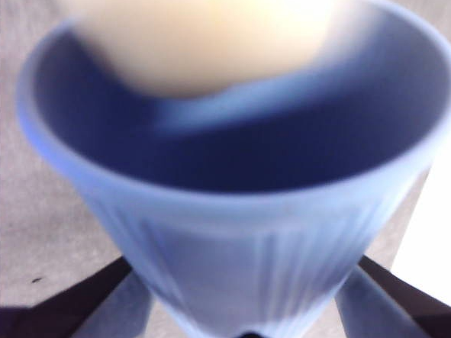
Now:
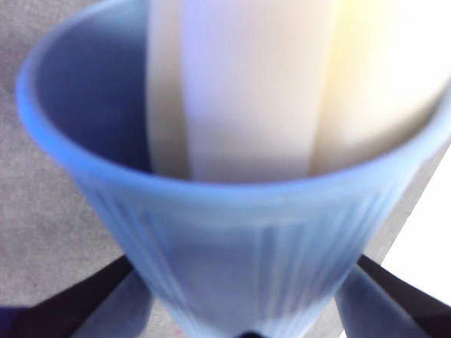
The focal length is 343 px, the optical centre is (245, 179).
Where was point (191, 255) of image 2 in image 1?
moved
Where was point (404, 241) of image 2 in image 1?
[442, 172]
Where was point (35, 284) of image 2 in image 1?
[9, 227]
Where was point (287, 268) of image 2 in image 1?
moved
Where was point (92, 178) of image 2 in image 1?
moved
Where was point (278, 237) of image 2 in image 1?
moved
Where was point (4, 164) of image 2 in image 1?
out of view
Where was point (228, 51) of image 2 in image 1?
out of view
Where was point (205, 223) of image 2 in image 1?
moved
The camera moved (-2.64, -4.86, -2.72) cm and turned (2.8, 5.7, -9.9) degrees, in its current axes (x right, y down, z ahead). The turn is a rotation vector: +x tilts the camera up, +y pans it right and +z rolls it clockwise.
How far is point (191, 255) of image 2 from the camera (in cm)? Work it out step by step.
Match in image 1: it moved, so can't triangulate
Depth ≈ 6.3 cm
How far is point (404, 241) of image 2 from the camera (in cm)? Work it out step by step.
Match in image 1: (442, 172)
Lens distortion: small
Without the rotation = (442, 172) rotated by (-2.8, -5.7, 9.9) degrees = (396, 218)
Parallax in y = 218 - 241 = -23 px
Pixels from centre = 218 - 179 = 39 px
Depth = (focal length * move down - pixels from centre * move ahead) / parallax = (343 * (-4.86) - 39 * (-2.72)) / (-23) = (-1666.98 - (-106.08)) / (-23) = -1560.9 / (-23) = 67.9 cm
